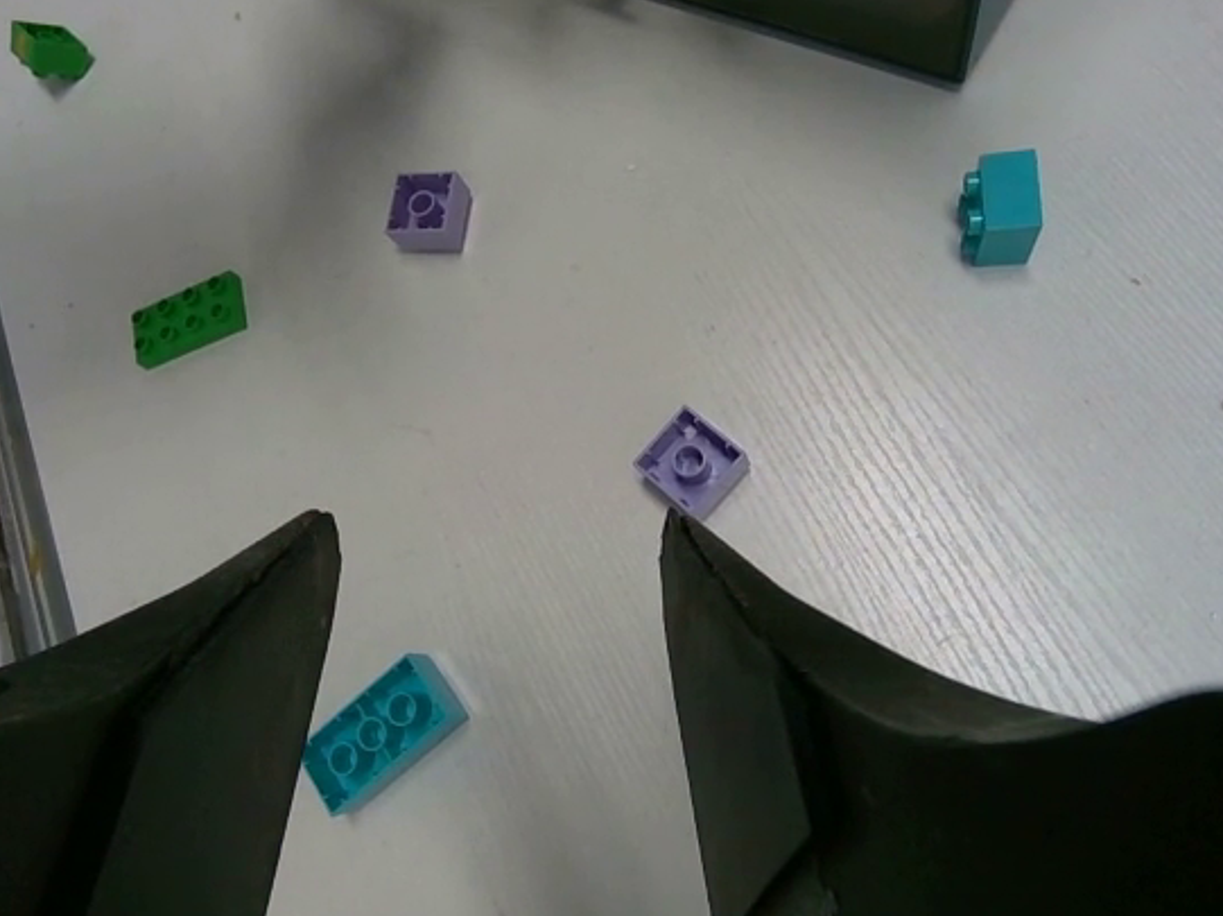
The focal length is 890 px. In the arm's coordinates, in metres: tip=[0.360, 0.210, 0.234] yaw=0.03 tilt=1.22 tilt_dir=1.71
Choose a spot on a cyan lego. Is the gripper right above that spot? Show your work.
Cyan lego: at (1000, 206)
Spot straight below the gripper: (683, 645)
Offset right in the picture ≈ 0.129 m
Offset up in the picture ≈ 0.149 m
Picture right, in the arm's axes = (cos(yaw), sin(yaw)) = (cos(0.03), sin(0.03)) = (1.000, 0.030)
Picture up, in the arm's axes = (-sin(yaw), cos(yaw)) = (-0.030, 1.000)
Move = offset right · picture right + offset up · picture up = 0.129 · (1.000, 0.030) + 0.149 · (-0.030, 1.000) = (0.125, 0.153) m
Target = tip + move = (0.360, 0.210) + (0.125, 0.153) = (0.485, 0.363) m
Distance to move = √(0.125² + 0.153²) = 0.198 m
Lined up (within 0.02 m)? 0.198 ≥ 0.02, so no
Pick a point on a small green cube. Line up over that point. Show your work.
Small green cube: at (202, 315)
Spot straight below the gripper: (683, 645)
Offset right in the picture ≈ -0.239 m
Offset up in the picture ≈ 0.171 m
Picture right, in the arm's axes = (cos(yaw), sin(yaw)) = (cos(0.03), sin(0.03)) = (1.000, 0.030)
Picture up, in the arm's axes = (-sin(yaw), cos(yaw)) = (-0.030, 1.000)
Move = offset right · picture right + offset up · picture up = -0.239 · (1.000, 0.030) + 0.171 · (-0.030, 1.000) = (-0.244, 0.164) m
Target = tip + move = (0.360, 0.210) + (-0.244, 0.164) = (0.116, 0.374) m
Distance to move = √((-0.244)² + 0.164²) = 0.294 m
Lined up to begin with (within 0.02 m)? 0.294 ≥ 0.02, so no
